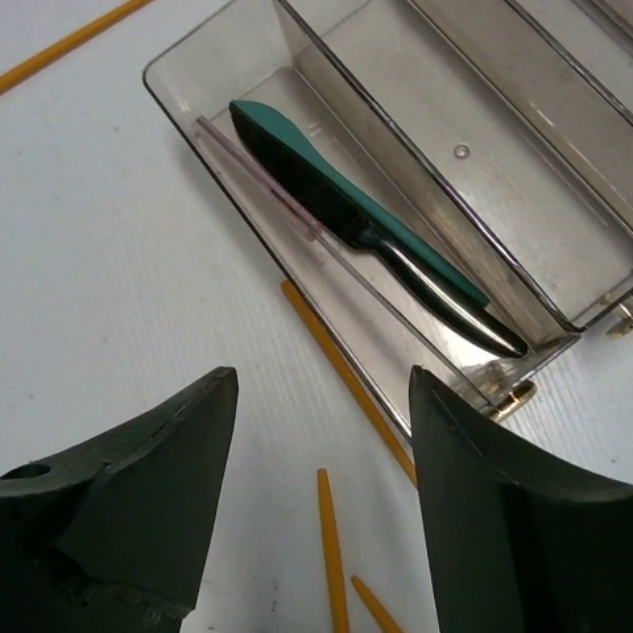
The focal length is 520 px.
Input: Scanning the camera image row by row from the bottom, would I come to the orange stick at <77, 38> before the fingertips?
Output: no
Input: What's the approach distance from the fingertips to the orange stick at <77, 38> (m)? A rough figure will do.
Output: 0.27
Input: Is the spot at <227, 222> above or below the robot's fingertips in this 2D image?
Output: above
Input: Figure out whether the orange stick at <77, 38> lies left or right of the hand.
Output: left
